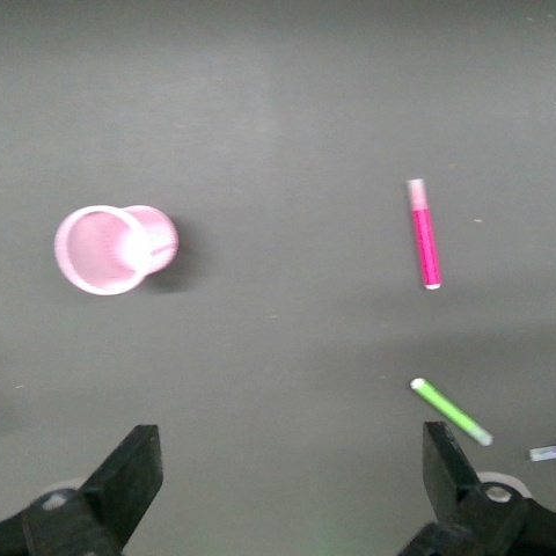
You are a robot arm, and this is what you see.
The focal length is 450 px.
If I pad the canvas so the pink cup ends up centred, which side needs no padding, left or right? Right
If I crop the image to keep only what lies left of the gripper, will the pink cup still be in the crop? Yes
